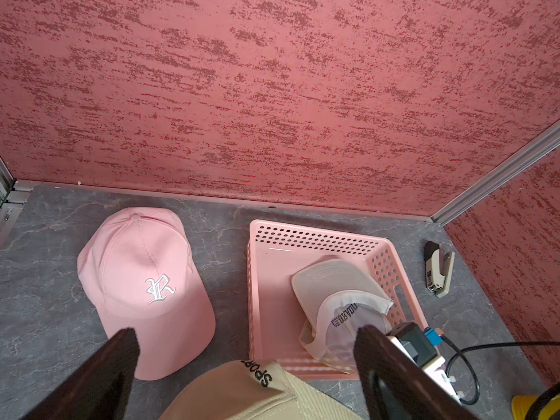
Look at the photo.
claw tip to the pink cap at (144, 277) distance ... 313mm
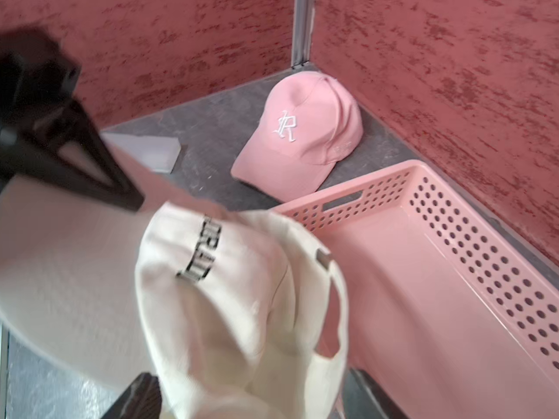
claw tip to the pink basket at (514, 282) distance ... 390mm
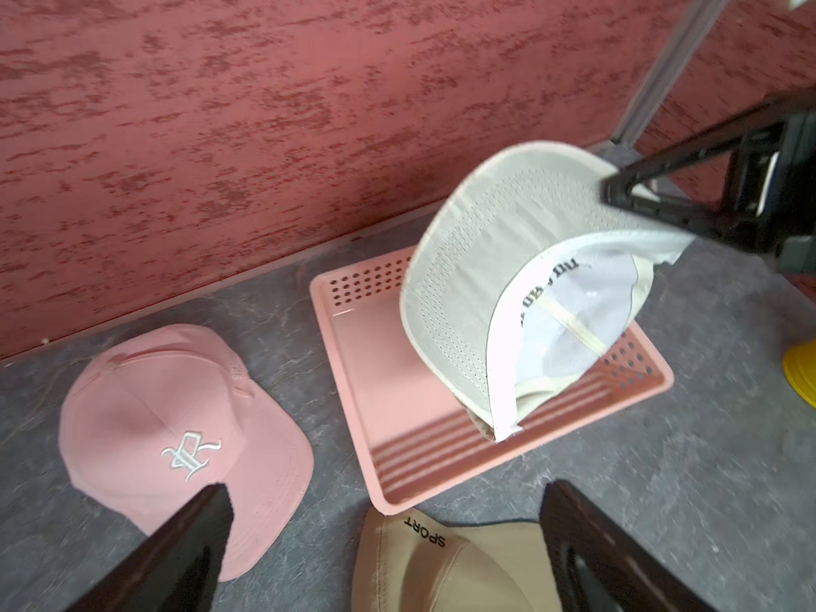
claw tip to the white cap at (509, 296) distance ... 193mm
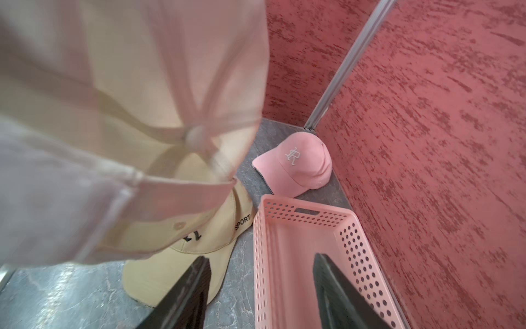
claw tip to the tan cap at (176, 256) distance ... 277mm
